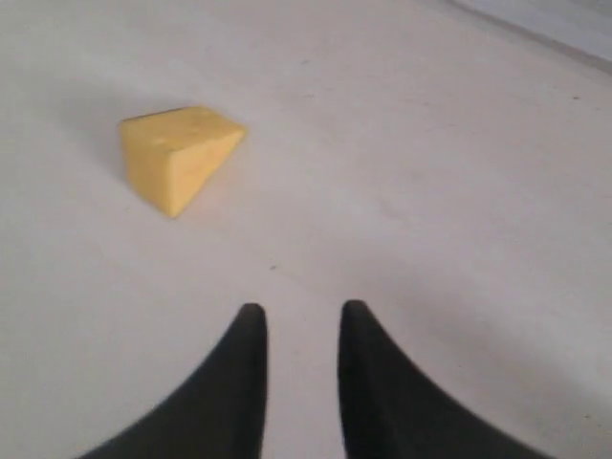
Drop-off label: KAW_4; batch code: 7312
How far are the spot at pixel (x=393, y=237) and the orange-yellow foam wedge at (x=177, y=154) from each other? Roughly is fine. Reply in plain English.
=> It's about 119 millimetres.
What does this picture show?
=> A yellow wedge-shaped block sits on a pale surface, with two dark gripper fingers reaching in from the bottom of the view.
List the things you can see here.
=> A yellow wedge-shaped block, two dark gripper fingers and a pale surface with small specks.
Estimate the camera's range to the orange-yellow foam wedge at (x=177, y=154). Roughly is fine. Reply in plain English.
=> That's 235 millimetres.
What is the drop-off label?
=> The drop-off label is KAW_4.
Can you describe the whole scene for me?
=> The camera looks down at a pale, mostly bare surface with a few small dark specks on it. A yellow-orange wedge-shaped block rests toward the upper left, and two dark gripper fingers come in from the bottom edge. The image is somewhat blurry.
